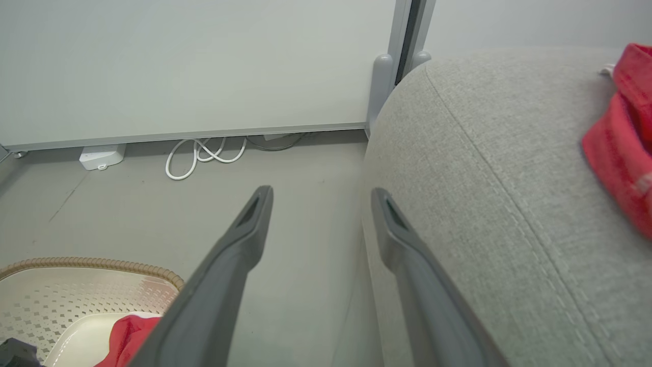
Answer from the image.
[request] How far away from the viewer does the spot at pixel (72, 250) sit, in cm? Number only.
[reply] 46.9
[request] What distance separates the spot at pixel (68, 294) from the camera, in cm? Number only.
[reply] 32.8
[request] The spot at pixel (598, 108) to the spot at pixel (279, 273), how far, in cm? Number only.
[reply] 44.0
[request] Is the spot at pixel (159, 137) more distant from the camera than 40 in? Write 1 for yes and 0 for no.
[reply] 0
